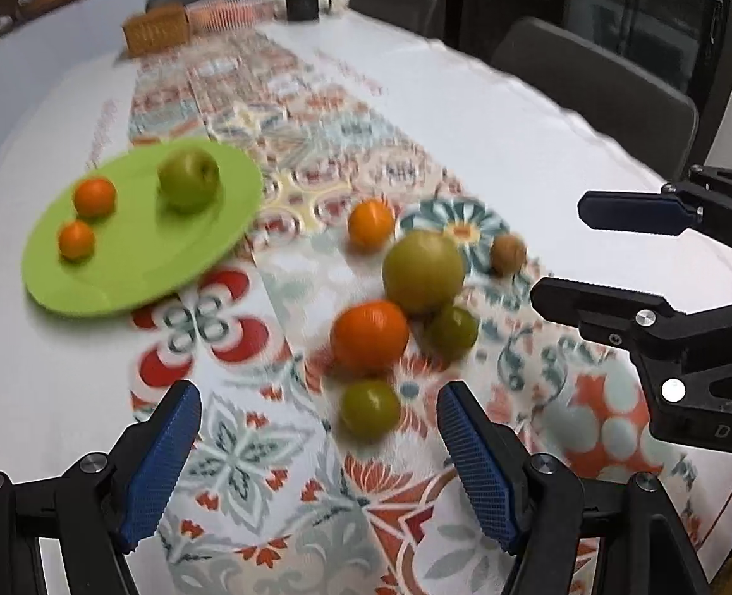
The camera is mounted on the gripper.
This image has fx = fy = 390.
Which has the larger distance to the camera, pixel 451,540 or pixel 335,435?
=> Pixel 335,435
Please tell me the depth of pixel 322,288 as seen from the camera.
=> ~24.7 centimeters
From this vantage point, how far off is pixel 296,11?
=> ~76.3 centimeters
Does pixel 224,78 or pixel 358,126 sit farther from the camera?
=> Pixel 224,78
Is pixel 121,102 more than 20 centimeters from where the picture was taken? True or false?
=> True
